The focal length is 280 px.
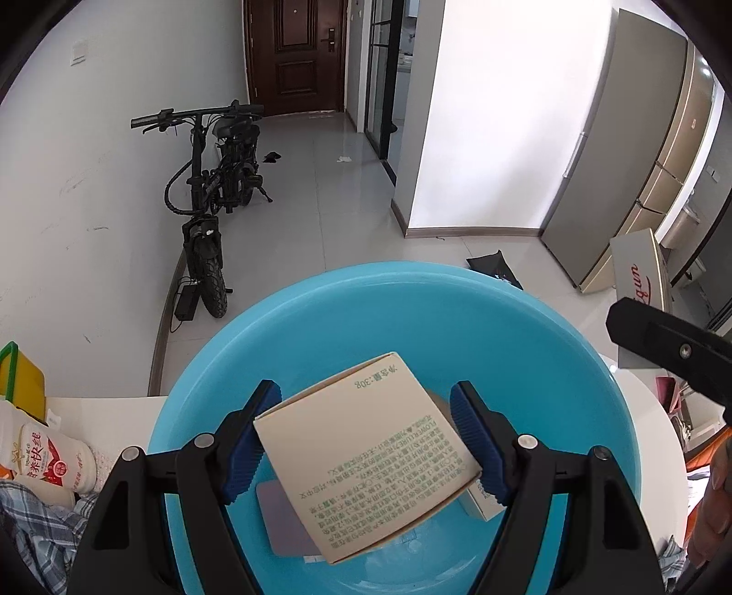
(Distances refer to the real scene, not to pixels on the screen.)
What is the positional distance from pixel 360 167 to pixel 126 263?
1.77 m

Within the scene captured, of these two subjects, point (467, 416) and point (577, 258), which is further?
point (577, 258)

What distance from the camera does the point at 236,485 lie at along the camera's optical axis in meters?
0.07

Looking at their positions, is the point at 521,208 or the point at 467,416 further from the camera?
the point at 521,208

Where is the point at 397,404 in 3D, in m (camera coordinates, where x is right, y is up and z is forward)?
(0.011, -0.032, 0.090)

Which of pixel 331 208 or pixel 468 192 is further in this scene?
pixel 331 208

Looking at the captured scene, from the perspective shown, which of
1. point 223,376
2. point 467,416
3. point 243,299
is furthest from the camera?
point 243,299

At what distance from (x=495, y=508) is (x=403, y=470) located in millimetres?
148

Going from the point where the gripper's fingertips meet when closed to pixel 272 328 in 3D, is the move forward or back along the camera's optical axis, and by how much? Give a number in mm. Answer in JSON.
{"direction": "forward", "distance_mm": 28}

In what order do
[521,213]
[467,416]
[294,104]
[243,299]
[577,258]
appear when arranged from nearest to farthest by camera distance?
[467,416], [243,299], [577,258], [521,213], [294,104]

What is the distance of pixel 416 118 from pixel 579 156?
0.96m

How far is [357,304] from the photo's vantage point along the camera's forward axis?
18.1 cm

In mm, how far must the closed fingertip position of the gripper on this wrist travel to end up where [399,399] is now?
41

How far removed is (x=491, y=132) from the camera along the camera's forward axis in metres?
1.02

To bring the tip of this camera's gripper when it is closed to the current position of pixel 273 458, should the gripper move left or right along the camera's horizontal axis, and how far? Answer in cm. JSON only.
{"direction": "left", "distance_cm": 2.9}

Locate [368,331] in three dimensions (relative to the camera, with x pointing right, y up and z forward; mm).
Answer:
(2, -15, 192)

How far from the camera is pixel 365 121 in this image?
243.6 cm

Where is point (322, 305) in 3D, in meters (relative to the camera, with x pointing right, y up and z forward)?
(-0.027, 0.003, 0.172)

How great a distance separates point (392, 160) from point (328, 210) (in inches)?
34.89

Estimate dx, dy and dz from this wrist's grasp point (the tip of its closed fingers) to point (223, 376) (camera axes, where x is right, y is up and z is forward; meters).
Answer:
(-0.079, -0.003, 0.009)

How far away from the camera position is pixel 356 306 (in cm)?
18.1

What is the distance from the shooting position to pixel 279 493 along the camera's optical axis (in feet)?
0.51

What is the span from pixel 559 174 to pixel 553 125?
13.58 inches

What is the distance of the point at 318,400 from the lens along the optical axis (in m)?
0.09

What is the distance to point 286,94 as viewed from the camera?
2.66 m

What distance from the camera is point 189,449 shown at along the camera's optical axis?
0.216 ft

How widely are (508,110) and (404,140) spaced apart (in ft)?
1.83
